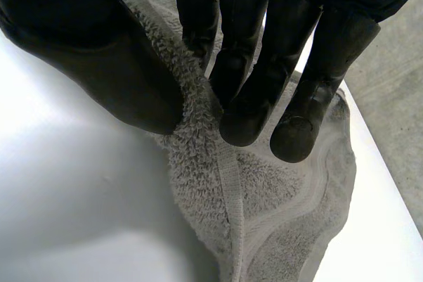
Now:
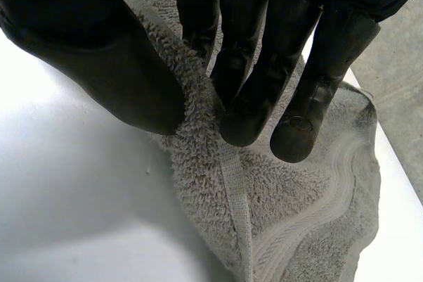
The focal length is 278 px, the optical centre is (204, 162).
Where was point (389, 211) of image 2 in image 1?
[366, 203]
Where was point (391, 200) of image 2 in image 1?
[368, 193]
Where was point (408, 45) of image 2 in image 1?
[390, 39]
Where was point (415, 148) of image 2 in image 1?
[396, 141]
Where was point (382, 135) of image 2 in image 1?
[364, 128]
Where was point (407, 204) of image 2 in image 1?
[385, 197]
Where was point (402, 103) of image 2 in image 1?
[384, 96]
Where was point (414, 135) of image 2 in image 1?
[395, 128]
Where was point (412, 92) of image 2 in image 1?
[393, 86]
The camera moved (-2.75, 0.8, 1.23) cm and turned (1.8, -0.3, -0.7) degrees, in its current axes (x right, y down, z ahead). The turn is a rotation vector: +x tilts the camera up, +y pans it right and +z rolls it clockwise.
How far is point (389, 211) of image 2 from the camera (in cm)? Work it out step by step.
In image 1: (366, 203)
Lens distortion: small
Without the rotation = (366, 203) rotated by (-1.8, 0.3, 0.7) degrees = (368, 214)
Parallax in x = 368 − 389 = -21 px
Pixels from centre = 368 − 204 = 164 px
Depth = (focal length × move right − pixels from centre × move ahead) / parallax = (278 × (-2.75) − 164 × 1.23) / (-21) = (-764.5 − 201.72) / (-21) = -966.22 / (-21) = 46.0 cm
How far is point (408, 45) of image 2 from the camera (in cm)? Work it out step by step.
In image 1: (390, 39)
Lens distortion: small
Without the rotation = (390, 39) rotated by (-1.8, 0.3, 0.7) degrees = (391, 51)
Parallax in x = 391 − 408 = -17 px
Pixels from centre = 391 − 204 = 187 px
Depth = (focal length × move right − pixels from centre × move ahead) / parallax = (278 × (-2.75) − 187 × 1.23) / (-17) = (-764.5 − 230.01) / (-17) = -994.51 / (-17) = 58.5 cm
